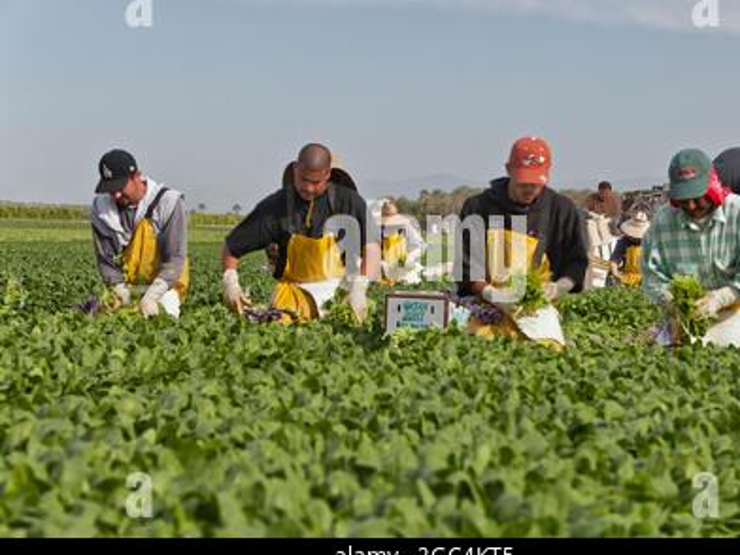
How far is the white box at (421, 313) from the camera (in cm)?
803.9
